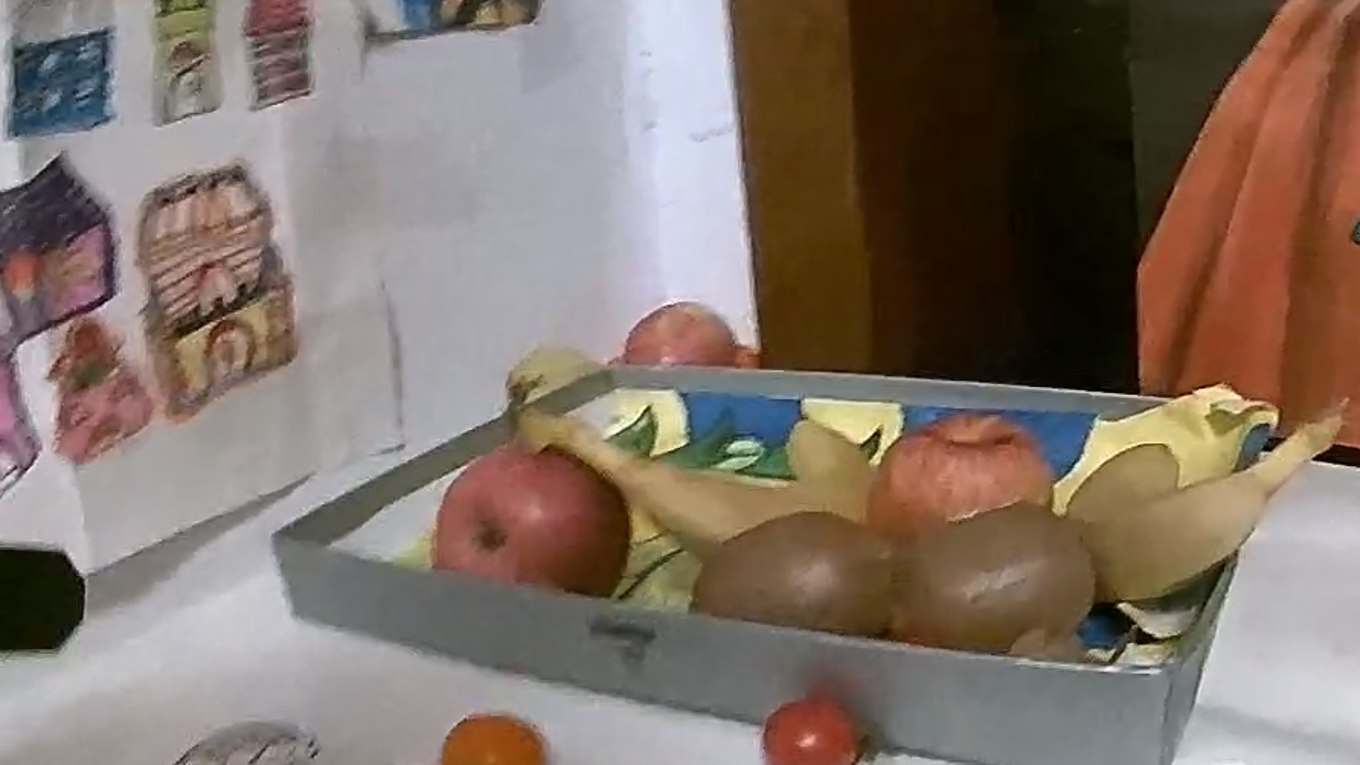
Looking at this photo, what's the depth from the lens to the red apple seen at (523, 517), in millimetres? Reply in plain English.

The depth of the red apple seen at (523, 517) is 372 mm.

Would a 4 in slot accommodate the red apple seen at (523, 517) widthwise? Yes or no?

Yes.

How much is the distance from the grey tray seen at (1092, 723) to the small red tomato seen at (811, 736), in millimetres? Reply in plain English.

The real-world distance between the grey tray seen at (1092, 723) and the small red tomato seen at (811, 736) is approximately 76 mm.

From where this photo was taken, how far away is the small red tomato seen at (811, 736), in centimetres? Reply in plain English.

Relative to the camera, the small red tomato seen at (811, 736) sits at a depth of 31.0 cm.

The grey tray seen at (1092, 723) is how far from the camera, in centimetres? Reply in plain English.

In this image, the depth of the grey tray seen at (1092, 723) is roughly 29.2 cm.

